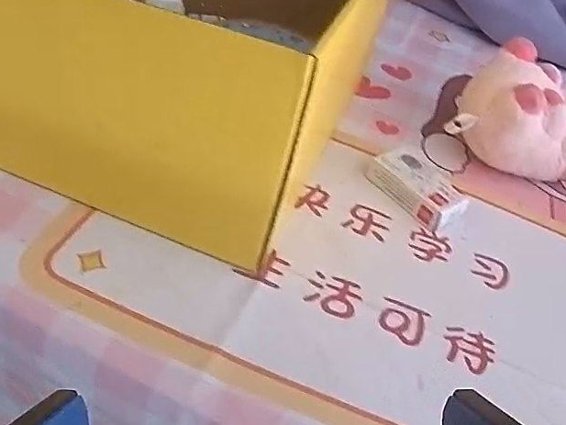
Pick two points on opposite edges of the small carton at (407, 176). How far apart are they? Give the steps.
Actual span ≈ 5.7 cm
Opposite edges: (381, 155), (454, 216)
Span in the image = √((454 − 381)² + (216 − 155)²) = 95 px
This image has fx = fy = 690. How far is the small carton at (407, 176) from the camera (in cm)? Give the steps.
Depth = focal length × actual span / span in the image = 690 × 5.7 / 95 = 41.4 cm
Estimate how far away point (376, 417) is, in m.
0.28
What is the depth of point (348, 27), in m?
0.30
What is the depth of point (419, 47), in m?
0.57
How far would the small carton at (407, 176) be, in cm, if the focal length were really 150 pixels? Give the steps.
Depth = focal length × actual span / span in the image = 150 × 5.7 / 95 = 9.0 cm
